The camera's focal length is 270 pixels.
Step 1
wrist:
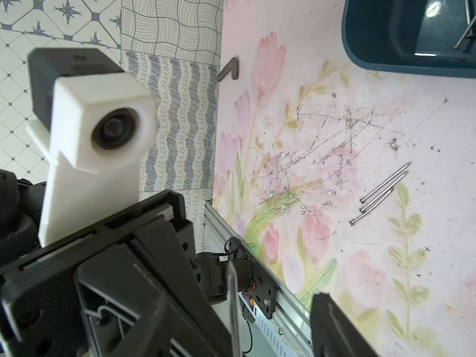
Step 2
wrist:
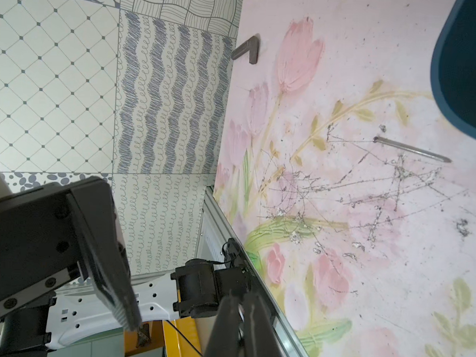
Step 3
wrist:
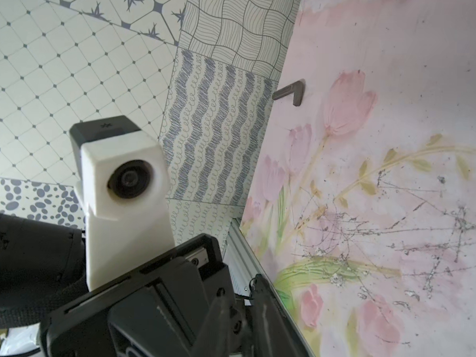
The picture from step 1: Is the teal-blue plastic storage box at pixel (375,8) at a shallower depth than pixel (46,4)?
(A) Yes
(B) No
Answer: A
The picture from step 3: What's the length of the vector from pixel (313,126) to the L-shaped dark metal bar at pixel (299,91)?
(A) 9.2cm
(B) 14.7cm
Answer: A
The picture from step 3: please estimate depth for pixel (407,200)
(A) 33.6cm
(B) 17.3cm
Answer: A
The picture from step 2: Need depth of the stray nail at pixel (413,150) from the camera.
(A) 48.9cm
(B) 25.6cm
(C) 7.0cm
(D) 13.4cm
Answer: B
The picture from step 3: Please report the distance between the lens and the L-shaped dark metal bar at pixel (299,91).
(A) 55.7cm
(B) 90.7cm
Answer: A
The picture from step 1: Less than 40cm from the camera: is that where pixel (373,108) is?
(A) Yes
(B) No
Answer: A
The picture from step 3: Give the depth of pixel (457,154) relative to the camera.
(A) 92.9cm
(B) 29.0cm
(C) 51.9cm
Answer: B
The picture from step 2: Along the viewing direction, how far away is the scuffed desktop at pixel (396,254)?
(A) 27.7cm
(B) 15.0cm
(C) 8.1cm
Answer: A
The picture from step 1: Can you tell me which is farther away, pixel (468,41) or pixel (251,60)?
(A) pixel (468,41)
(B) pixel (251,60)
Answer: B
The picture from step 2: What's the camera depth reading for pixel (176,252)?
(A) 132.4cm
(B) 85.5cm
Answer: B
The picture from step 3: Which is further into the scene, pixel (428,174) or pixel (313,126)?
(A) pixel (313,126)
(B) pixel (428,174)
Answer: A
